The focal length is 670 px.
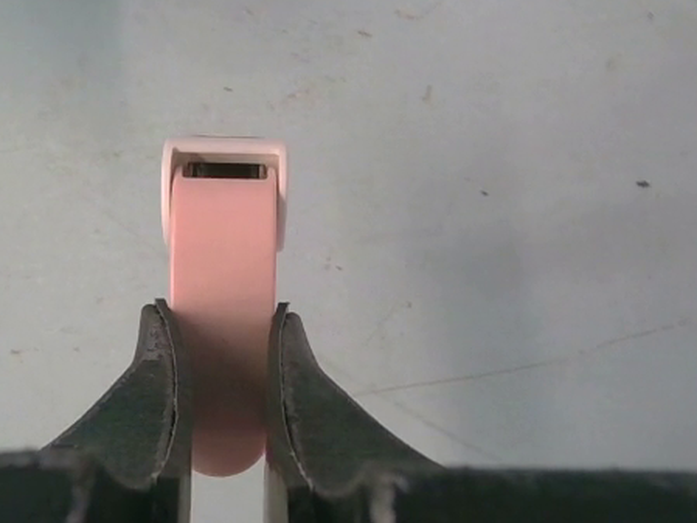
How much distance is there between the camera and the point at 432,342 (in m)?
0.286

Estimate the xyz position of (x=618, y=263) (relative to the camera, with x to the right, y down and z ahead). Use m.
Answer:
(0.108, 0.000, 0.294)

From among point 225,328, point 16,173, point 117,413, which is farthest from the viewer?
point 16,173

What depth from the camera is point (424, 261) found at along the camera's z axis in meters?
0.287

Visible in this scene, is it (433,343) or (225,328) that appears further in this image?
(433,343)

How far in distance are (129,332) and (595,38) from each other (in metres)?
0.233

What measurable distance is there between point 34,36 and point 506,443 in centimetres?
26.7

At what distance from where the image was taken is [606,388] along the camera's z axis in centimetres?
29.1

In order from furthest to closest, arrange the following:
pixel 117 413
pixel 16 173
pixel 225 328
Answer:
1. pixel 16 173
2. pixel 225 328
3. pixel 117 413

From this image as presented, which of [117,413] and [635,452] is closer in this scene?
[117,413]

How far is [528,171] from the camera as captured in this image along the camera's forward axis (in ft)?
0.960

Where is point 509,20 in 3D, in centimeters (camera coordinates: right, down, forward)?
(6.7, -10.2, 29.5)

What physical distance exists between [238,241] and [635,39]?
0.233m

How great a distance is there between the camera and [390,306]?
28.5 centimetres

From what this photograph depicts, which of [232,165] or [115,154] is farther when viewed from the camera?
[115,154]

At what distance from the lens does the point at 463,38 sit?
293 millimetres

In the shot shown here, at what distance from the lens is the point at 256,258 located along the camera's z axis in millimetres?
136

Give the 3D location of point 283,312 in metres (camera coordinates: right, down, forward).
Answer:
(-0.013, 0.010, 0.134)

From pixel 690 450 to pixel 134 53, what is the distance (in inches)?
11.15

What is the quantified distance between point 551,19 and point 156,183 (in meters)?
0.182

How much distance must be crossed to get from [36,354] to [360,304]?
141 mm

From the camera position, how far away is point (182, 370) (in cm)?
10.8

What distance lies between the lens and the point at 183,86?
0.283 m
